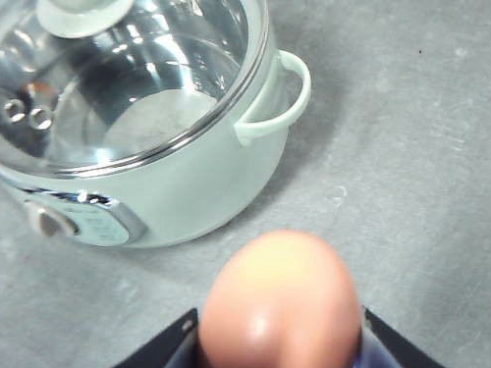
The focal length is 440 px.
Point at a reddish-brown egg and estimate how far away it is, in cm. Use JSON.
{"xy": [280, 335], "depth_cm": 9.8}
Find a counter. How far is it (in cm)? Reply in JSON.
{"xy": [466, 196], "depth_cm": 39.0}
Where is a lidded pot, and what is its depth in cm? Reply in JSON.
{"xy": [134, 118], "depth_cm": 43.1}
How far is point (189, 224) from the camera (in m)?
0.35
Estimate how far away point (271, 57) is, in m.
0.31
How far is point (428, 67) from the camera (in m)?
0.45
